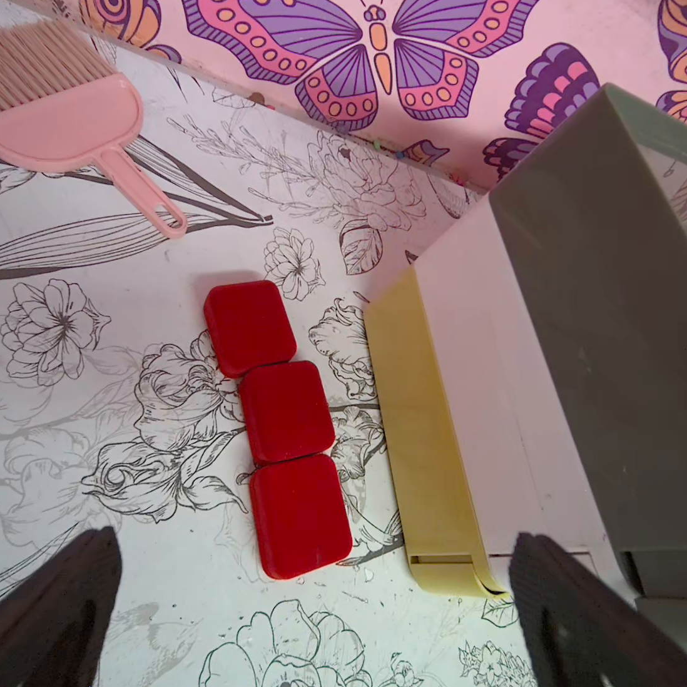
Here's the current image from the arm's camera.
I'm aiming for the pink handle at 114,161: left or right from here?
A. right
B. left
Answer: B. left
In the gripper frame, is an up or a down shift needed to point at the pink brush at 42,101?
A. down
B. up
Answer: B. up
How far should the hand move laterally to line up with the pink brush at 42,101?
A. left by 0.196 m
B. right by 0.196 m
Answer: A. left by 0.196 m
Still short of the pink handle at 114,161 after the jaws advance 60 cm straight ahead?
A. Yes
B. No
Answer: B. No
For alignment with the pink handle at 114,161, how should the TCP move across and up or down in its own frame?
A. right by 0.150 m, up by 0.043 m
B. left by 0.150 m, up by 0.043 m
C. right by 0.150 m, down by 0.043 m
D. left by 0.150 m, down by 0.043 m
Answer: B. left by 0.150 m, up by 0.043 m
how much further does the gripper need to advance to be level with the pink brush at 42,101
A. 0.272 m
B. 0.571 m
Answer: A. 0.272 m
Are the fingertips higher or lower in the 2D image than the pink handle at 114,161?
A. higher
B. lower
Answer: B. lower
